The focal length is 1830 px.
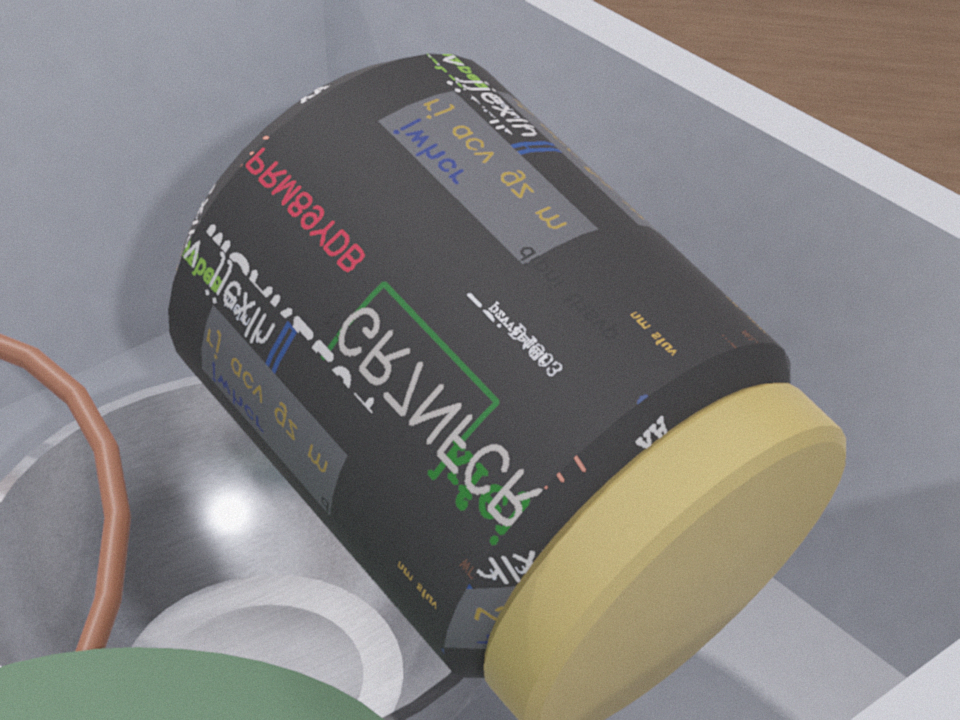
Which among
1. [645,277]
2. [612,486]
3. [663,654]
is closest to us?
[612,486]

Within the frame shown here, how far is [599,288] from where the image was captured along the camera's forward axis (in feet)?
1.033

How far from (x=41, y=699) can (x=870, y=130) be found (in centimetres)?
191.9

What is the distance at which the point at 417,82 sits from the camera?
340 mm

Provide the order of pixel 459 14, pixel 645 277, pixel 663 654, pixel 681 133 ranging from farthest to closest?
1. pixel 459 14
2. pixel 681 133
3. pixel 663 654
4. pixel 645 277

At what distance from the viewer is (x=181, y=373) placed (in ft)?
1.655

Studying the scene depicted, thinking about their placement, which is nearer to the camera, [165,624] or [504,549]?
[504,549]

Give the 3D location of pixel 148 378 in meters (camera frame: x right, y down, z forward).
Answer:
(-0.091, 0.005, 0.503)

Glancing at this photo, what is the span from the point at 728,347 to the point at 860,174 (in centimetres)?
7.1

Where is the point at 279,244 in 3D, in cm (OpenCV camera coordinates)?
(-3.6, -2.1, 32.7)

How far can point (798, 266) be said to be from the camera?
0.388m

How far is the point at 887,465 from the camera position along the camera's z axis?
392mm

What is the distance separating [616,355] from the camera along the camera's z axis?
0.306 metres

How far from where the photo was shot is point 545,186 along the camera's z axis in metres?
0.330

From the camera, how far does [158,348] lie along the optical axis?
0.513 m

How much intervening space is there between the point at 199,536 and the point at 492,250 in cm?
15.0

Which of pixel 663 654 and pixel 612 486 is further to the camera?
pixel 663 654

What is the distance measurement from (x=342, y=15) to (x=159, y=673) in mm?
214

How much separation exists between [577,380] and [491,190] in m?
0.042

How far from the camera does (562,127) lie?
17.10 inches

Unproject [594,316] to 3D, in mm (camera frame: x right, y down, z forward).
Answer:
(19, -7, 311)

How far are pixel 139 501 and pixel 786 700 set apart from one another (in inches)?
6.15

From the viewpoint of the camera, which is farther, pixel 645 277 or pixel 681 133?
pixel 681 133
